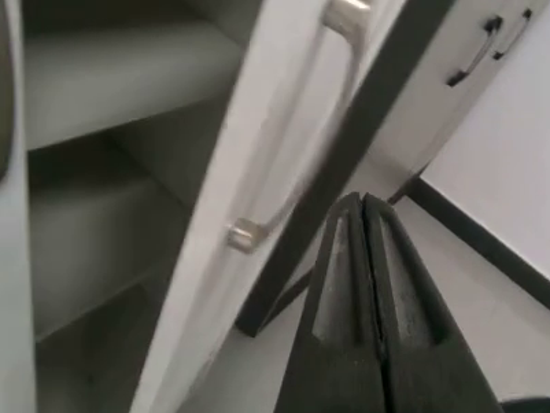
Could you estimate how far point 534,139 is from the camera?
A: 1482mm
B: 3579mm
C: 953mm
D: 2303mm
C
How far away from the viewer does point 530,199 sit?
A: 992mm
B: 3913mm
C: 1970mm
A
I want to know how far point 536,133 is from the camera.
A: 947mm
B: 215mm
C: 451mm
A
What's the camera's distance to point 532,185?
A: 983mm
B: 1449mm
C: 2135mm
A
